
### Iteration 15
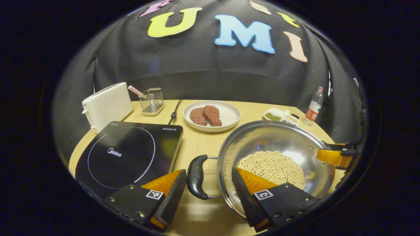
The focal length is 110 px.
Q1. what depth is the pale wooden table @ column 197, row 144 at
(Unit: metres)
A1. Approx. 0.281 m

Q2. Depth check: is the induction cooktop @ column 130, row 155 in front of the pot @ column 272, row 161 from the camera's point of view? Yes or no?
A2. Yes


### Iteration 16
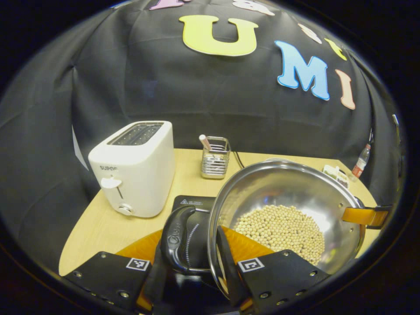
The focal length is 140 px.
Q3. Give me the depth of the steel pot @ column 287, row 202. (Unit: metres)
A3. Approx. 0.236 m

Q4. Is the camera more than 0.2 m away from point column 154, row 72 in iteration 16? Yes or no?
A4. Yes

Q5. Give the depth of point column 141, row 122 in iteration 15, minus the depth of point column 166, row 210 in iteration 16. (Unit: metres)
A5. 0.076 m

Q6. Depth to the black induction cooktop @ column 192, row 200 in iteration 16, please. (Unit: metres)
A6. Approx. 0.266 m

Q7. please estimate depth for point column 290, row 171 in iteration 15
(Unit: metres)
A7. Approx. 0.173 m

